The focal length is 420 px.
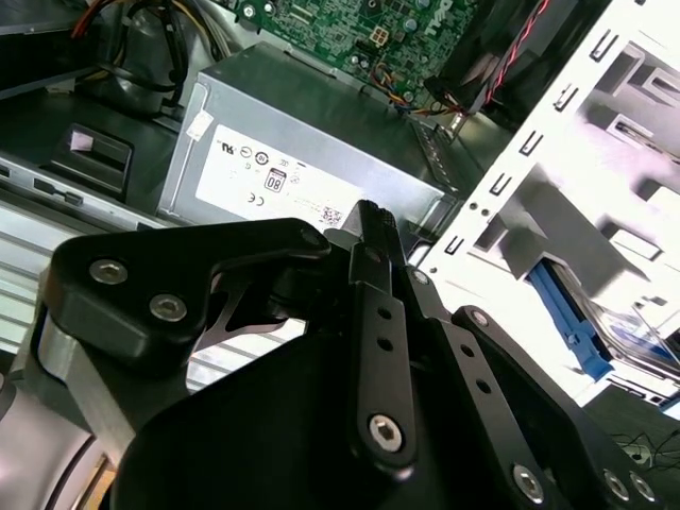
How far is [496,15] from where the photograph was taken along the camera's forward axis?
214 mm

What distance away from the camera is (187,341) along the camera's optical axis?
0.07 m

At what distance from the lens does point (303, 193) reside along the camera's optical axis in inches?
8.54

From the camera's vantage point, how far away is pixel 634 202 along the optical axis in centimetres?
37.4

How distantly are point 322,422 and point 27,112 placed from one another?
1.027 ft

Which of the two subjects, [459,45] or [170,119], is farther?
[170,119]

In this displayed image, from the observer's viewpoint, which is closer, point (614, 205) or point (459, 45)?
point (459, 45)

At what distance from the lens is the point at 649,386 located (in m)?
0.29

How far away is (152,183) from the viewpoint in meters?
0.27

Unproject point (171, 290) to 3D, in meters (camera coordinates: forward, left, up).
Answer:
(0.077, 0.031, -0.007)

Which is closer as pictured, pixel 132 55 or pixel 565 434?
pixel 565 434

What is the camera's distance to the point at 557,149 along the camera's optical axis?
353 mm

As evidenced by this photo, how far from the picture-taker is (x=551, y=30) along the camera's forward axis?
0.17 m

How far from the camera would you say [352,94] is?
319 mm

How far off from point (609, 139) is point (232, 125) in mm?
314

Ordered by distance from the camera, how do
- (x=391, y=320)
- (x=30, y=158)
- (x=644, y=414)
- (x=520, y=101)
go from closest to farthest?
(x=391, y=320) → (x=520, y=101) → (x=30, y=158) → (x=644, y=414)

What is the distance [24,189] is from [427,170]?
21.0 cm

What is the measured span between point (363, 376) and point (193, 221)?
7.10 inches

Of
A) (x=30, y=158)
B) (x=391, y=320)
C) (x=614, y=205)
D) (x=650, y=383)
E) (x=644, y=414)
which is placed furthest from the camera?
(x=644, y=414)

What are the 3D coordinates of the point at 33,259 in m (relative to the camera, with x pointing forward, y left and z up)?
(0.230, 0.169, -0.004)

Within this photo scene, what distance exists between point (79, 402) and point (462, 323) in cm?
8.9

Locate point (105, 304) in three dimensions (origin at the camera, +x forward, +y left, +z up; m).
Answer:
(0.068, 0.038, -0.008)

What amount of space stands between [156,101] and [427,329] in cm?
32.5
